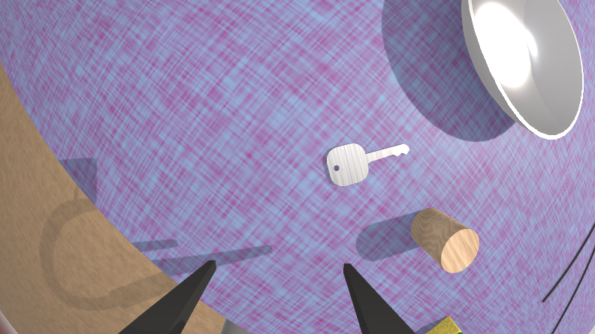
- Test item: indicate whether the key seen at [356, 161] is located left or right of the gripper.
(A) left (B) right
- B
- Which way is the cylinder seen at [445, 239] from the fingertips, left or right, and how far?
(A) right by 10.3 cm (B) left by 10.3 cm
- A
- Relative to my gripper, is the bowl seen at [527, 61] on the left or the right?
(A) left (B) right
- B
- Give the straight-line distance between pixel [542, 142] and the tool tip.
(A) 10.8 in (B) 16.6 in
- A
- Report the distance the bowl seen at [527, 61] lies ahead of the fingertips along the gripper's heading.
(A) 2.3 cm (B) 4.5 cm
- B
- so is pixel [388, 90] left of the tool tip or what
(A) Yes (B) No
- B
